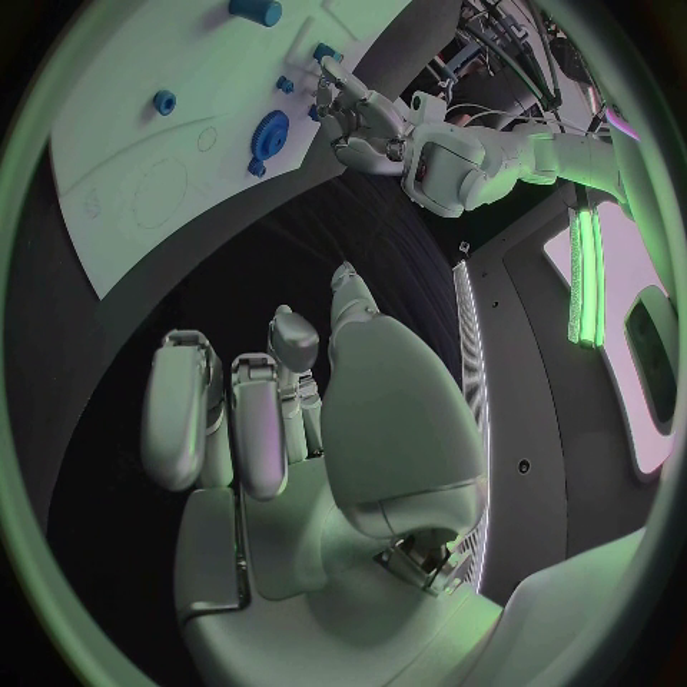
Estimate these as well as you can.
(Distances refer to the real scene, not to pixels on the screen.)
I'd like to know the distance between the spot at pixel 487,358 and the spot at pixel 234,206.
1.78 m.
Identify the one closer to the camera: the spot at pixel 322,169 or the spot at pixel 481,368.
The spot at pixel 322,169.
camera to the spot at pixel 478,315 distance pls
1.59 m.
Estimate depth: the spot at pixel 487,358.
1.32 m.
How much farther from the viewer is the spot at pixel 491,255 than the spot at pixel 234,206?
1.51 m.
